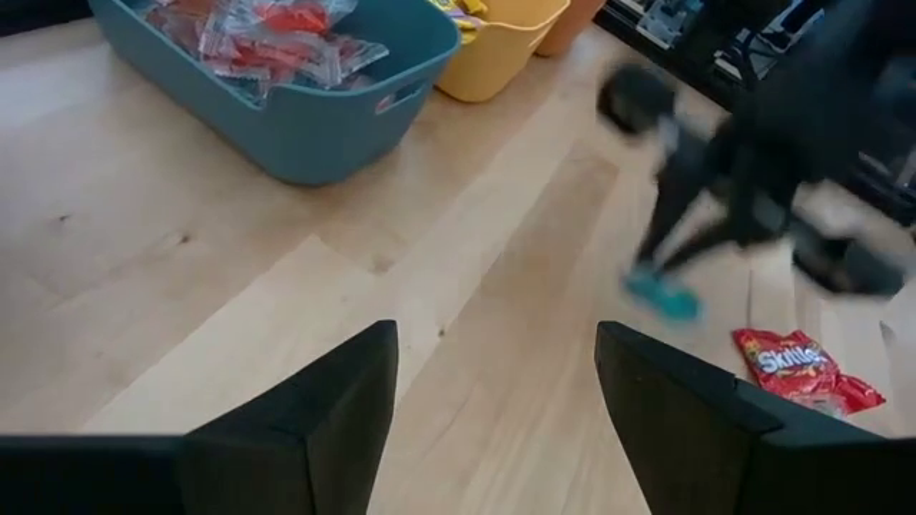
gripper to the teal bin near (317, 133): go left or go right? -> left
From the wrist camera, does the red packet near (796, 371) show up left or right of the gripper? -> right
How far forward until the jaws are level with the red packet near (796, 371)? Give it in m. Roughly is fine. -> 0.18
